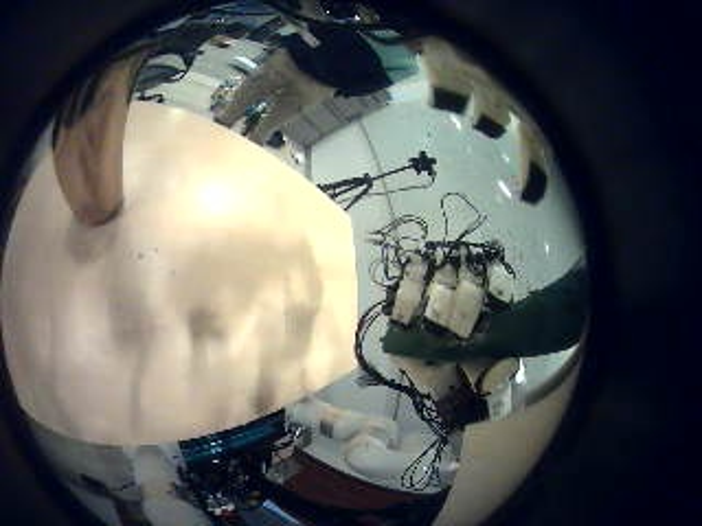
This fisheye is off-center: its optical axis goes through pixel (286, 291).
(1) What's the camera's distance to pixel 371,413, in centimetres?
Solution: 109.0 cm
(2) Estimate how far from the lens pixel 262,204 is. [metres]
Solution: 0.390 m
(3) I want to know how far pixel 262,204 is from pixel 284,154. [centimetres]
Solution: 180.1 cm
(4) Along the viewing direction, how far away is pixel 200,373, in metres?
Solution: 0.254 m
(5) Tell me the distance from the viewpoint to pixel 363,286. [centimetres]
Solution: 119.1 cm
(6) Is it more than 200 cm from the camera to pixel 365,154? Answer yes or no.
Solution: No
